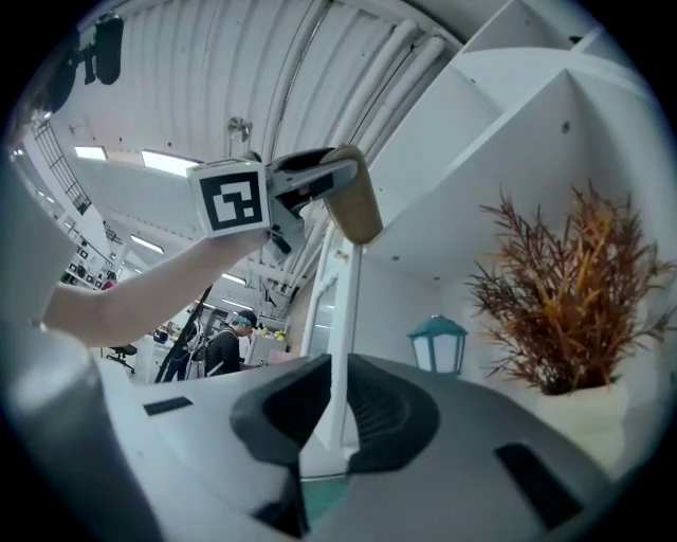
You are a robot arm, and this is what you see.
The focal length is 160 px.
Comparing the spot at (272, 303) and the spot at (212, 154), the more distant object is the spot at (272, 303).
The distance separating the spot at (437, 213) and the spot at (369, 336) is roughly 0.20 meters.
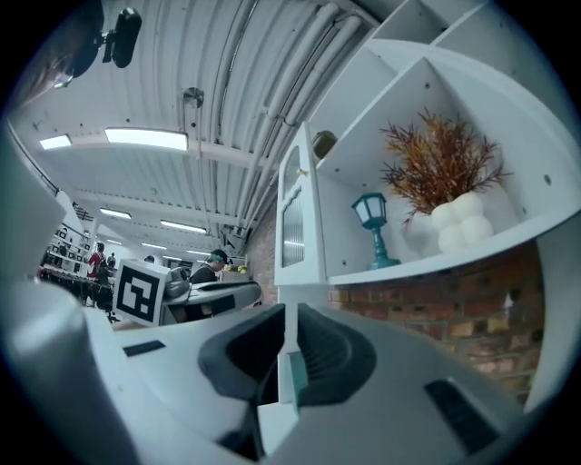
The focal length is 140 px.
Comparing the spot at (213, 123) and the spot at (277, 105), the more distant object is the spot at (213, 123).
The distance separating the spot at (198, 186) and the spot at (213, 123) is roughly 1.39 meters.
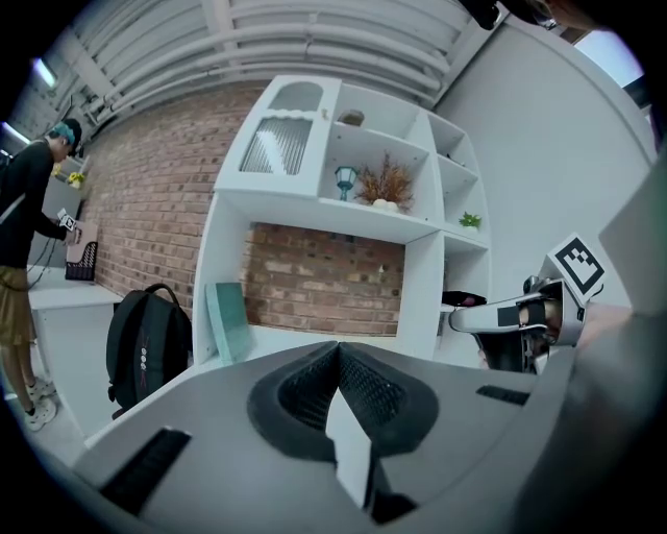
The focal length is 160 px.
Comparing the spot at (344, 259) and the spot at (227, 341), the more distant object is the spot at (344, 259).
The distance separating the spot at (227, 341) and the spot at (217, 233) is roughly 0.32 meters.
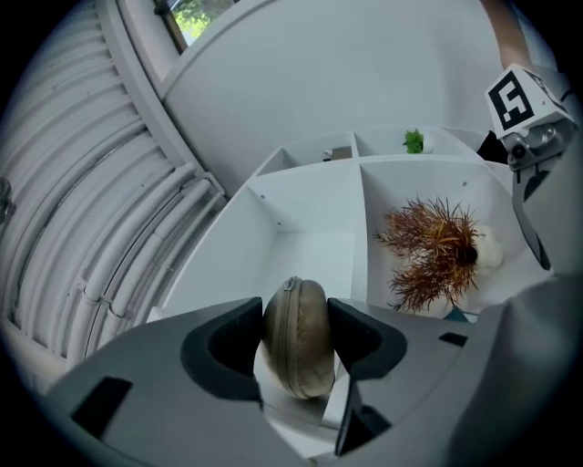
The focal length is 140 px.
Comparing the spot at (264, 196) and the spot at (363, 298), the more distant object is the spot at (264, 196).
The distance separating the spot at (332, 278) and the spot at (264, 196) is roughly 0.32 meters.
